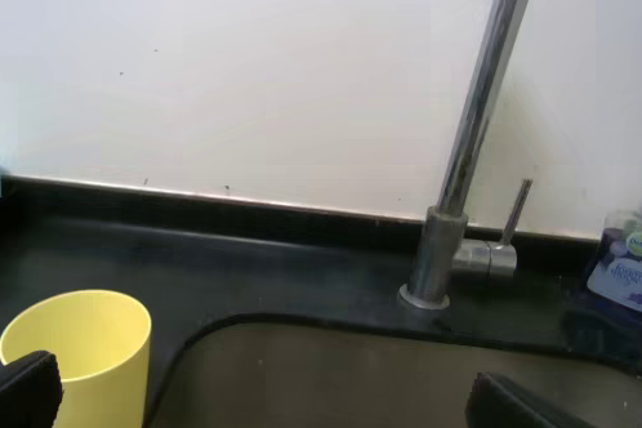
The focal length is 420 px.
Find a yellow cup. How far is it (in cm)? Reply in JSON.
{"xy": [89, 324], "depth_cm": 26.3}
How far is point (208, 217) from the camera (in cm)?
51.0
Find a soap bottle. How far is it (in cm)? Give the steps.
Position in the image: (633, 275)
Endpoints: (632, 212), (632, 324)
Apparent size = 324 - 212 = 112 px
Actual size: about 11.5 cm
Distance from the camera = focal length * actual size / apparent size = 420 * 11.5 / 112 = 43.1 cm
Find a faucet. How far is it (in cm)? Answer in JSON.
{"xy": [447, 253], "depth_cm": 39.6}
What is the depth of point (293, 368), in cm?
37.7
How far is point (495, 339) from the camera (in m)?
0.378
